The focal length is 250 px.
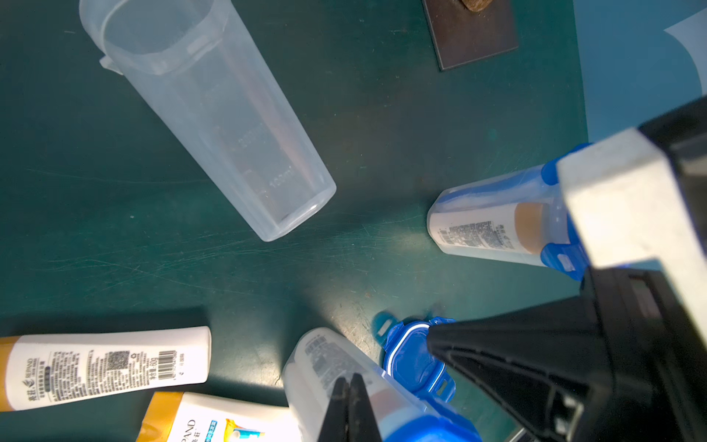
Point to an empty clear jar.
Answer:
(214, 115)

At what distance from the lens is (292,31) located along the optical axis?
0.212m

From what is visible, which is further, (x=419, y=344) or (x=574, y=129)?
(x=574, y=129)

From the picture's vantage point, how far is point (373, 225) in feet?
0.834

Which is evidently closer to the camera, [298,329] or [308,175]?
[308,175]

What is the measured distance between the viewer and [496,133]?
31.9 cm

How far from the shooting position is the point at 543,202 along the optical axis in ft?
0.563

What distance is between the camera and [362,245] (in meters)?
0.250

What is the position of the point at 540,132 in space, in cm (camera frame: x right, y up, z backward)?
(27.6, 14.4, -35.5)

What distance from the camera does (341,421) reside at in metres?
0.070

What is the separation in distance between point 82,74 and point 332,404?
24.1 cm

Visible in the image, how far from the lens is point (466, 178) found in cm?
30.2

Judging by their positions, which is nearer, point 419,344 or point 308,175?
point 308,175

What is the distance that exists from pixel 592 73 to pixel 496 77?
0.213 m

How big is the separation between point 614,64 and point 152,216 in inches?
24.27

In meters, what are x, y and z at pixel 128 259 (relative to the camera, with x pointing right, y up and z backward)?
(-0.157, -0.013, -0.176)

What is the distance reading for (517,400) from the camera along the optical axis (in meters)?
0.122
